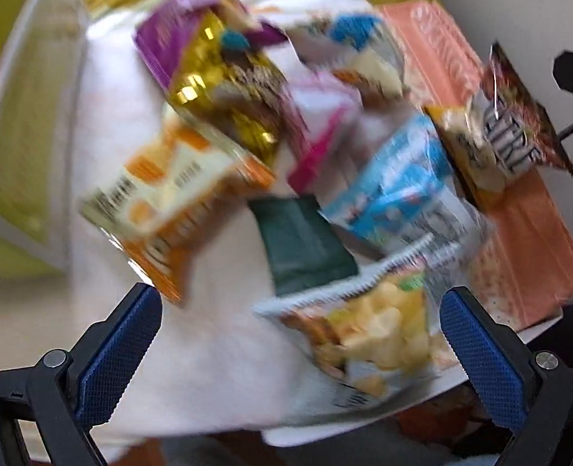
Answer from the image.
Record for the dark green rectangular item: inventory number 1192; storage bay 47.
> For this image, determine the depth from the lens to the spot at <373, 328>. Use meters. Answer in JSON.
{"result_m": 0.170}
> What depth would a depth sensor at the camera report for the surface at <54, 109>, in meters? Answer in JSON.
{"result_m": 0.210}
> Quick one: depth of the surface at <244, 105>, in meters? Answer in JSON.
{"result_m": 0.224}
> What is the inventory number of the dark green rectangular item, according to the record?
Inventory number 1192
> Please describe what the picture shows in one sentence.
The picture shows several crumpled, colourful wrappers scattered over a pale surface, with the blue-padded fingers of a gripper at the lower left and right edges.
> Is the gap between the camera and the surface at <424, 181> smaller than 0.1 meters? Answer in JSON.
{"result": false}
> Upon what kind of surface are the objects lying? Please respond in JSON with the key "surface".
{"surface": "white surface"}
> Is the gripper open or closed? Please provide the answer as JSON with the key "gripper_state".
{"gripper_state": "open"}
